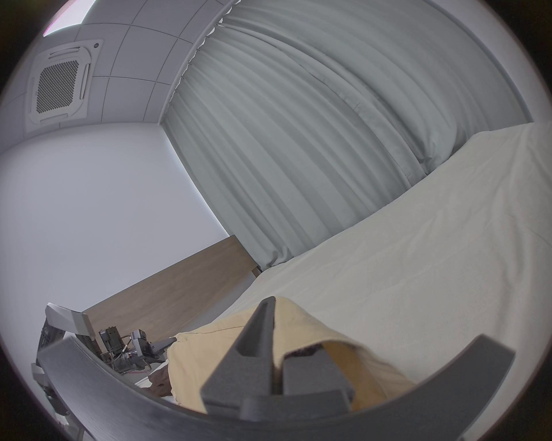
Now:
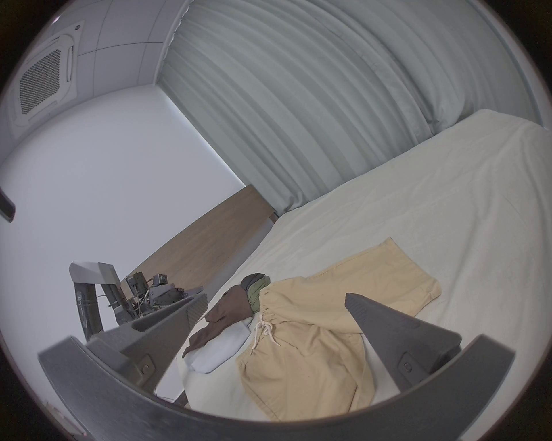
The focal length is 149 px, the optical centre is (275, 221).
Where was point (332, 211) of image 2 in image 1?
[311, 272]
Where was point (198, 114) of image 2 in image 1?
[191, 160]
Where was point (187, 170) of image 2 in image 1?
[170, 213]
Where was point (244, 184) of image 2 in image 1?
[228, 234]
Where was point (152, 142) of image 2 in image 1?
[143, 180]
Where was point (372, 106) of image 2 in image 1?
[357, 151]
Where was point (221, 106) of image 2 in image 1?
[212, 154]
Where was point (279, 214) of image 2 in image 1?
[261, 269]
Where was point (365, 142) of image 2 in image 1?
[352, 191]
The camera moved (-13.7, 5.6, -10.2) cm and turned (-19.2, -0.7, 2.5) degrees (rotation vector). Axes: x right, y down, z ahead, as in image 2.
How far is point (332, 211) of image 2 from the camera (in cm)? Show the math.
In image 1: (311, 272)
Lens distortion: small
With the camera's turn undone = (311, 272) rotated by (19.2, 0.7, -2.5) degrees = (312, 219)
Shift in x = 312 − 332 = -20 px
Pixels from centre = 312 − 275 = 37 px
Depth = (focal length × move right − pixels from centre × move ahead) ÷ shift = (149 × (-13.7) − 37 × (-10.2)) ÷ (-20) = (-2041.3 − (-377.4)) ÷ (-20) = -1663.9 ÷ (-20) = 83.2 cm
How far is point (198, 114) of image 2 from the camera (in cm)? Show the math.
In image 1: (191, 160)
Lens distortion: too large to triangulate
Depth ≈ 126.2 cm
